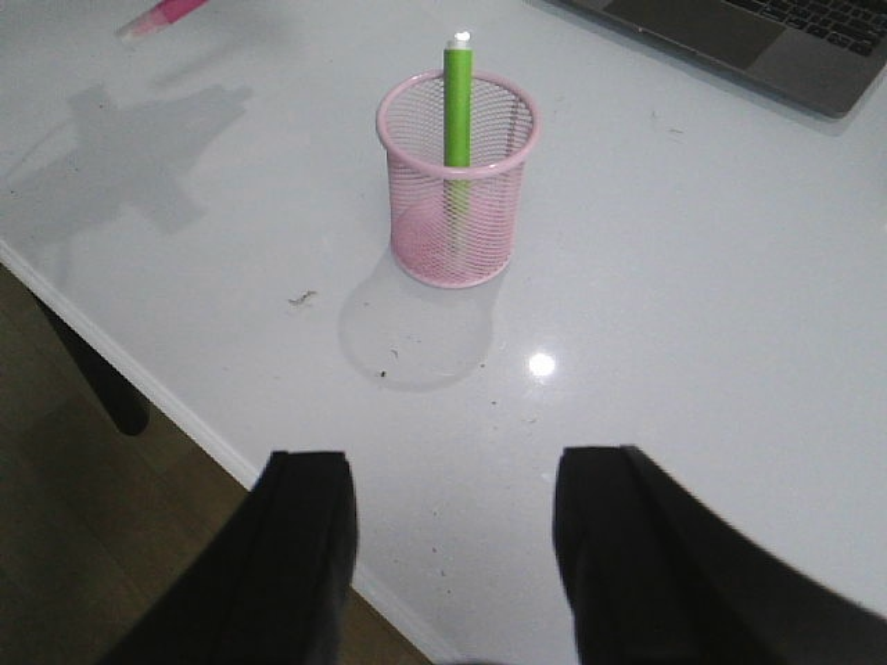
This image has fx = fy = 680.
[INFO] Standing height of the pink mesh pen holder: 10.1 cm
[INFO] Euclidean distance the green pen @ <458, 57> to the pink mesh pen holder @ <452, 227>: 9.1 cm
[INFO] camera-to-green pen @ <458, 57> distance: 36.8 cm
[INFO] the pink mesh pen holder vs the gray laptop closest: the pink mesh pen holder
